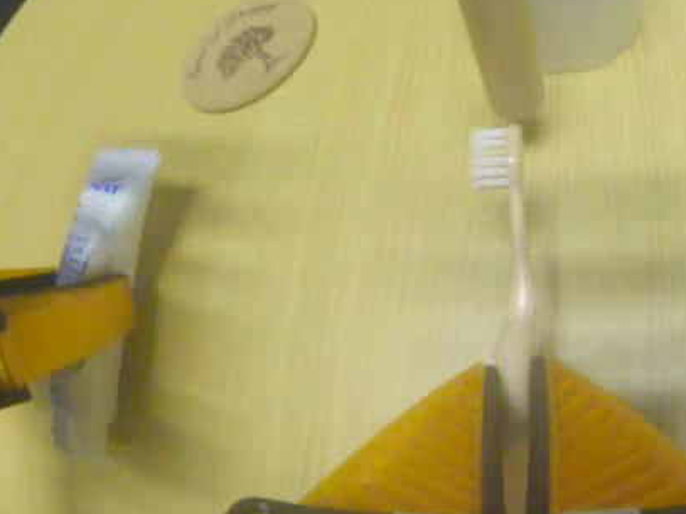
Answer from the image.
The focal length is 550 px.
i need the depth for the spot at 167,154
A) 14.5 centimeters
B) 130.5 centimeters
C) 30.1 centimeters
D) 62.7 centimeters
C)
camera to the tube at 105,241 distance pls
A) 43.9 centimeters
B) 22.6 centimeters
B)
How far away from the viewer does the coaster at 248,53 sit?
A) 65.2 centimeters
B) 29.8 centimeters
B)
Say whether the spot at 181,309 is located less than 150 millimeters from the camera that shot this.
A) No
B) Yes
A)
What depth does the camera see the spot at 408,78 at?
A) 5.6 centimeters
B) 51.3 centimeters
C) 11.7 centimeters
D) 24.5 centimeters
D)
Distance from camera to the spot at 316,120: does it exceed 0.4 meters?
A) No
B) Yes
A)
